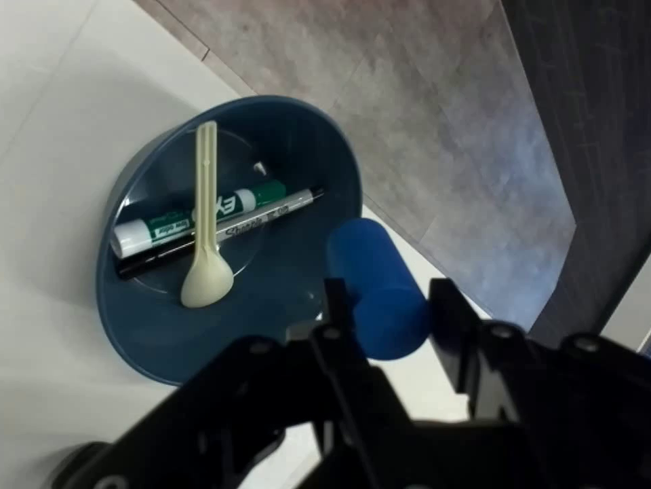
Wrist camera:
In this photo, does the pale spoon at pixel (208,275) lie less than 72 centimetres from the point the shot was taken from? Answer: yes
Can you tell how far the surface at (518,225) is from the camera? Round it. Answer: 251 centimetres
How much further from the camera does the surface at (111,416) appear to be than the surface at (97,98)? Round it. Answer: 8 centimetres
